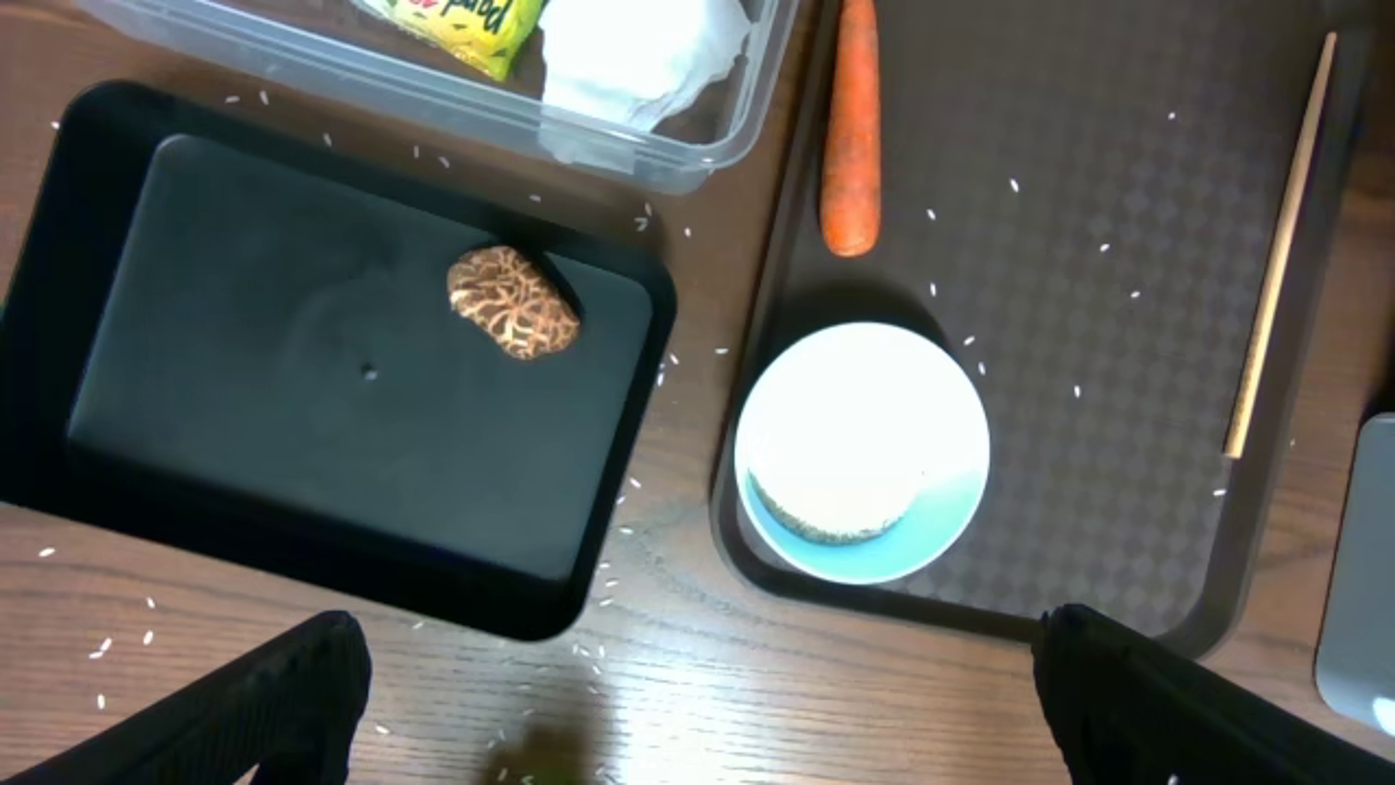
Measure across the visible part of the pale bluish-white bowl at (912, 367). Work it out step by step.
Physical size ≈ 12.0 cm
Opposite edges: (862, 323), (862, 583)
Apparent size = 583 - 323 = 260 px
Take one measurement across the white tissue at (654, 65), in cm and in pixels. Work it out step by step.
Physical size ≈ 8.7 cm
Opposite edges: (548, 65), (731, 65)
Apparent size = 731 - 548 = 183 px
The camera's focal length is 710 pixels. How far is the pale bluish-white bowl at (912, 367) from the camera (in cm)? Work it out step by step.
Depth = focal length * physical size / apparent size = 710 * 12.0 / 260 = 32.8 cm
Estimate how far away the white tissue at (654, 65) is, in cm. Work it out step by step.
Depth = focal length * physical size / apparent size = 710 * 8.7 / 183 = 33.8 cm
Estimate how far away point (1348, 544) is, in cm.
39.8
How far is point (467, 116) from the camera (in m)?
0.321
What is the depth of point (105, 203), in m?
0.323
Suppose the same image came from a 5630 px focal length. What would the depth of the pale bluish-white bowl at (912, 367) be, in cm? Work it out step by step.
Depth = focal length * physical size / apparent size = 5630 * 12.0 / 260 = 259.8 cm
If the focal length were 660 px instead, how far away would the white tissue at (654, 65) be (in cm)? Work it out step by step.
Depth = focal length * physical size / apparent size = 660 * 8.7 / 183 = 31.4 cm
